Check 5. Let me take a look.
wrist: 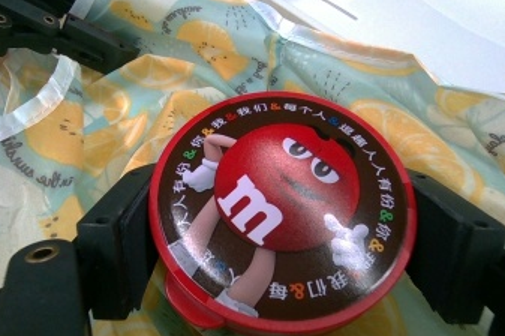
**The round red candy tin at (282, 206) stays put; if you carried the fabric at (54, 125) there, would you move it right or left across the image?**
right

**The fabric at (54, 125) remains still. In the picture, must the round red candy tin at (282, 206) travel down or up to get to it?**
up

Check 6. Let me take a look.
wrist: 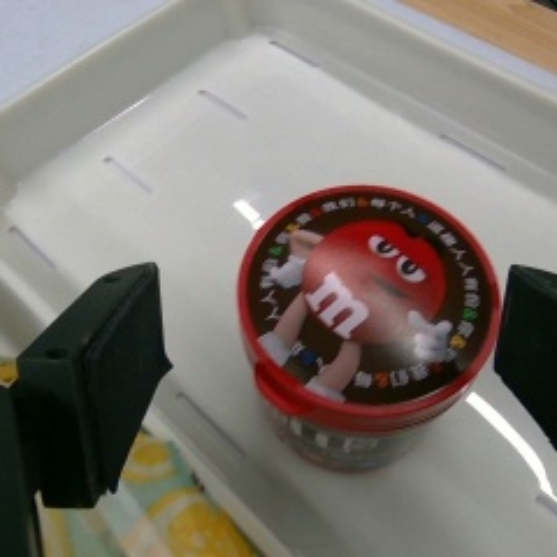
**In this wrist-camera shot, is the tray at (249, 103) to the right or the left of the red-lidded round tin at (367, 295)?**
left

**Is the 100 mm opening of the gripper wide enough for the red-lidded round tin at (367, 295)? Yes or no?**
Yes.

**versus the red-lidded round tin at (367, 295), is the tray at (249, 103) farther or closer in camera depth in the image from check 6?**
farther

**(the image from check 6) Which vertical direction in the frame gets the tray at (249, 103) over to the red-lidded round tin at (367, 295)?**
down

